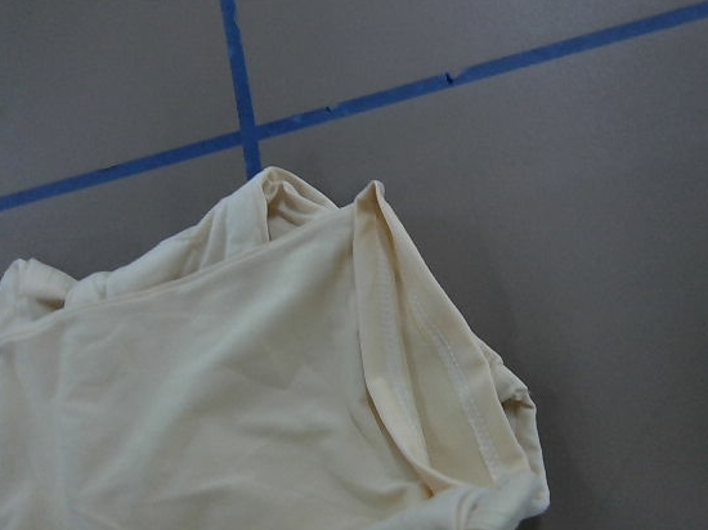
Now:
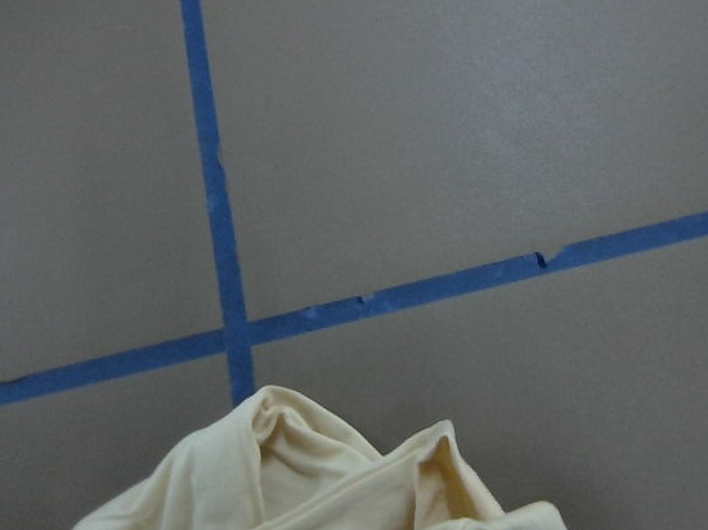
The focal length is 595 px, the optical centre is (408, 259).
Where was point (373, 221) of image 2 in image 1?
[338, 58]
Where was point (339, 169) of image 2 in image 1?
[316, 24]
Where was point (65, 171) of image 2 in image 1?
[133, 35]
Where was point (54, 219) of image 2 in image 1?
[128, 67]
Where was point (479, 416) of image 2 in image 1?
[402, 176]
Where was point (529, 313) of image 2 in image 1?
[439, 112]
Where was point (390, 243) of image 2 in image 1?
[349, 72]
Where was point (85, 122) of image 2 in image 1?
[145, 1]
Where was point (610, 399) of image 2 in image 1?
[487, 163]
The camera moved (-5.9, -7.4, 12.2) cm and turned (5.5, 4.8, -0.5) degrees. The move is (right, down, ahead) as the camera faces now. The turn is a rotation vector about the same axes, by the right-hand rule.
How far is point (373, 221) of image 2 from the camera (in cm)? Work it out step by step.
Match in image 1: (338, 58)
Lens distortion: small
Corrected for the turn = (338, 58) rotated by (-5.5, -4.8, 0.5) degrees = (291, 117)
Shift in y = 117 − 221 = -104 px
Pixels from centre = 117 − 259 = -142 px
Depth = (focal length × move down − pixels from centre × move ahead) ÷ shift = (595 × (-7.4) − (-142) × 12.2) ÷ (-104) = (-4403 − (-1732.4)) ÷ (-104) = -2670.6 ÷ (-104) = 25.7 cm
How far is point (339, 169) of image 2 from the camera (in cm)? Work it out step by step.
Match in image 1: (316, 24)
Lens distortion: small
Corrected for the turn = (316, 24) rotated by (-5.5, -4.8, 0.5) degrees = (270, 84)
Shift in y = 84 − 169 = -85 px
Pixels from centre = 84 − 259 = -175 px
Depth = (focal length × move down − pixels from centre × move ahead) ÷ shift = (595 × (-7.4) − (-175) × 12.2) ÷ (-85) = (-4403 − (-2135)) ÷ (-85) = -2268 ÷ (-85) = 26.7 cm
